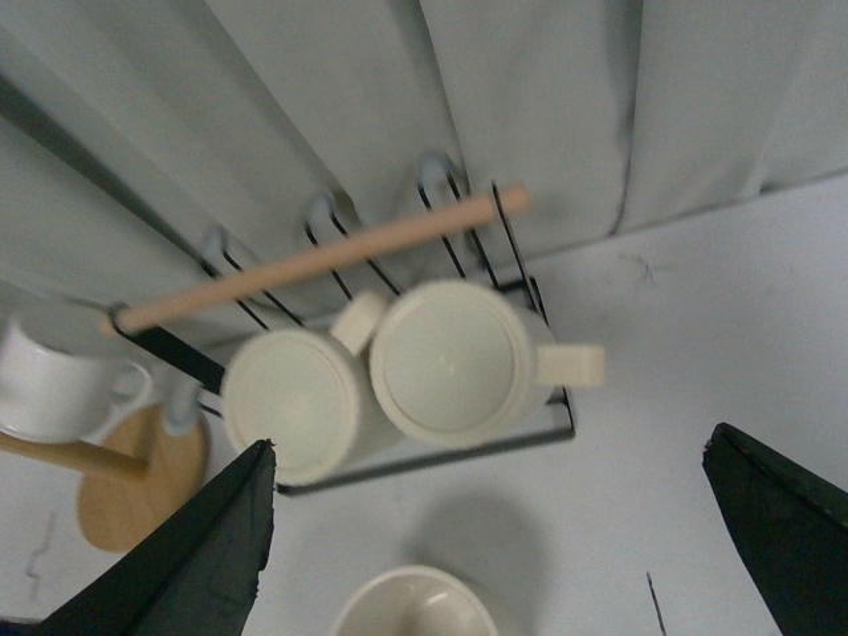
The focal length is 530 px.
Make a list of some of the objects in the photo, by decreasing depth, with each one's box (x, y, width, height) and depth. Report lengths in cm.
1. wooden mug holder: [0, 405, 208, 146]; 43.7 cm
2. white mug: [0, 303, 154, 140]; 31.6 cm
3. black wire dish rack: [110, 164, 466, 333]; 30.9 cm
4. white curtain: [0, 0, 848, 303]; 28.2 cm
5. white mug: [221, 292, 182, 193]; 24.0 cm
6. white mug: [370, 281, 234, 167]; 22.5 cm

